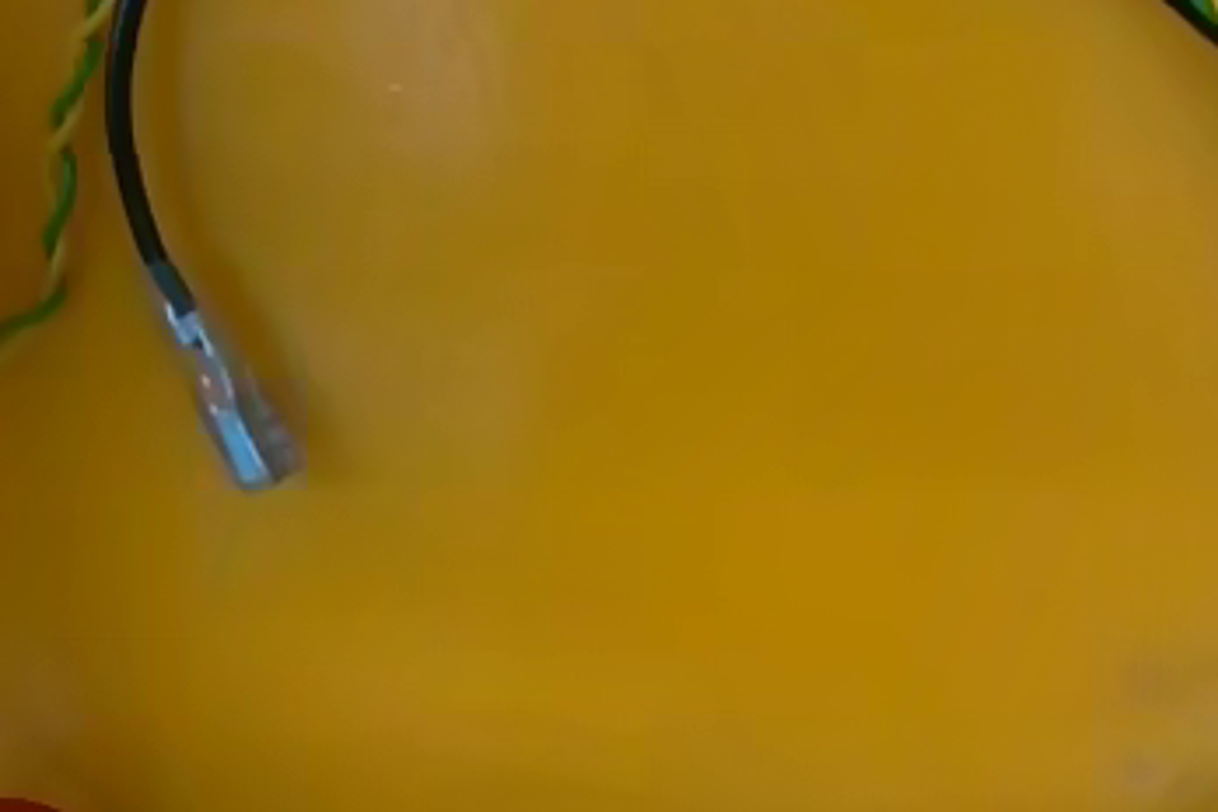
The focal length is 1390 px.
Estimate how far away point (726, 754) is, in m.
0.134
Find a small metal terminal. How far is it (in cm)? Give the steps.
Position in the image: (232, 407)
Endpoints: (172, 306), (276, 480)
Size in the image = √((276 − 172)² + (480 − 306)²) = 203 px
Real size ≈ 1.7 cm
Depth = focal length × real size / size in the image = 1390 × 1.7 / 203 = 11.6 cm
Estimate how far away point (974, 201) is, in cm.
11.1
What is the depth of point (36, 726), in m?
0.143
